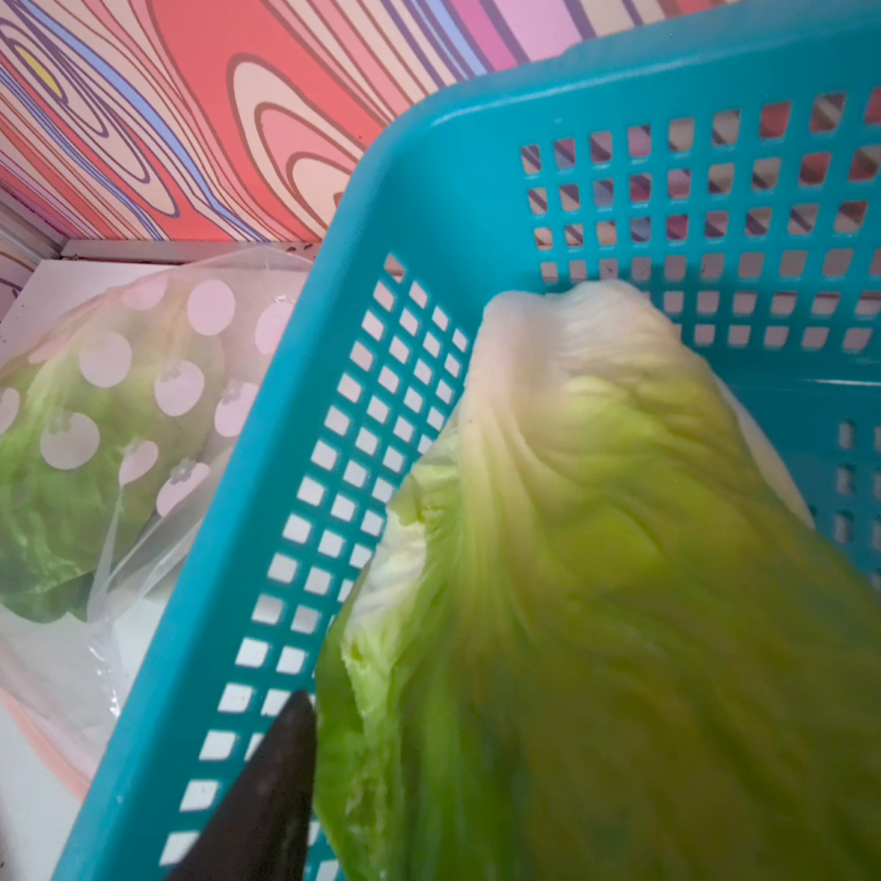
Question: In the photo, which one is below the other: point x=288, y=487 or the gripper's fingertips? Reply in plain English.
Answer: The gripper's fingertips appear below point x=288, y=487 in the photo.

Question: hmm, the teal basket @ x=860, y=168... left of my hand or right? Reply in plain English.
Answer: right

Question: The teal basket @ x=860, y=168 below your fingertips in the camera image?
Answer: No.

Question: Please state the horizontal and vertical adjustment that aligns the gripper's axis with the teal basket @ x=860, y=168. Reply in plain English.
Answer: Move the gripper 11.6 cm right and 8.6 cm up.

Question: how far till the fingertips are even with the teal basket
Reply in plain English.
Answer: 8.5 cm forward.

